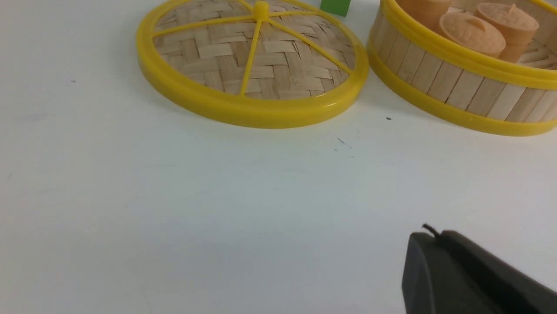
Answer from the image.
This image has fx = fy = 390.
Given the lid at pixel x=253, y=65 and pixel x=404, y=259, return the one closer to the camera.
Pixel x=404, y=259.

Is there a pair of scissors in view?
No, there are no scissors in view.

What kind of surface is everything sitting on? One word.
Table

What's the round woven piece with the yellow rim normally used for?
Covering a basket

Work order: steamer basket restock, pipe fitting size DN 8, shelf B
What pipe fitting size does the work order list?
DN 8

